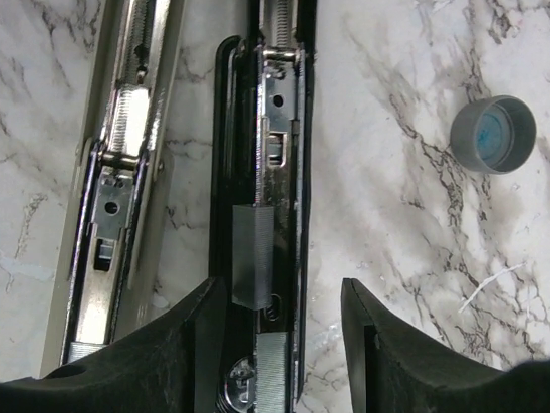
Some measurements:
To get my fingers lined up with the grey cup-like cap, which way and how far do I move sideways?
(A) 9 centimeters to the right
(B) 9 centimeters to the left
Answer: (A) 9 centimeters to the right
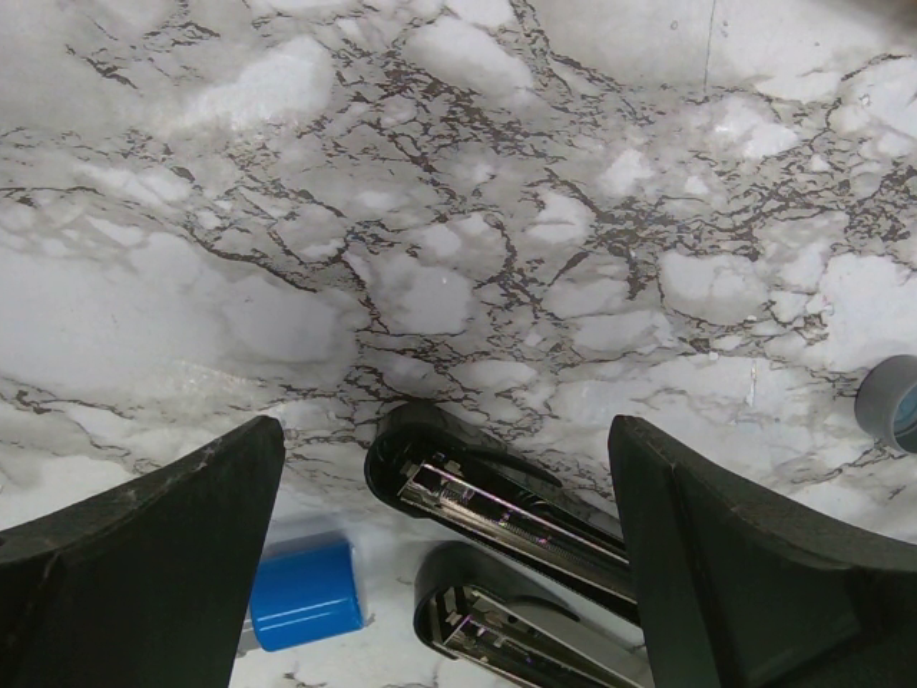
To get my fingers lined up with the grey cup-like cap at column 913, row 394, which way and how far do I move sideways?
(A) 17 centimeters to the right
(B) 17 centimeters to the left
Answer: (A) 17 centimeters to the right
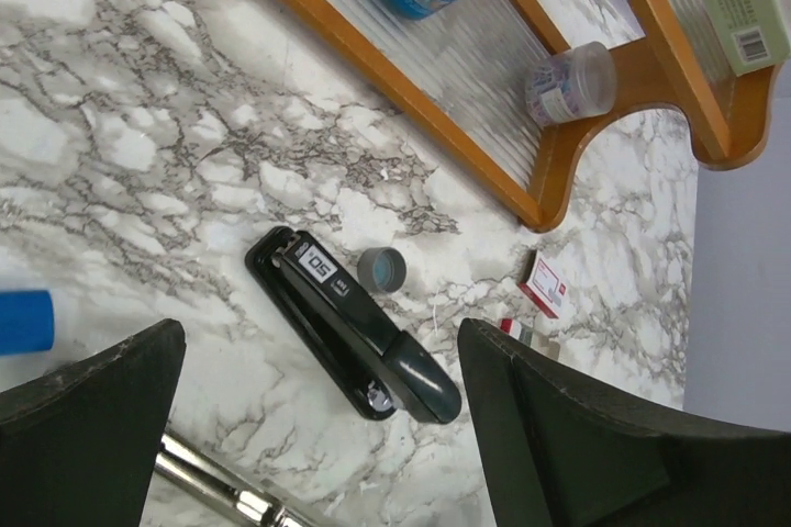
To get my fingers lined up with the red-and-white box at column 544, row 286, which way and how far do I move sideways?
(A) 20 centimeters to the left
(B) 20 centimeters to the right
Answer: (B) 20 centimeters to the right
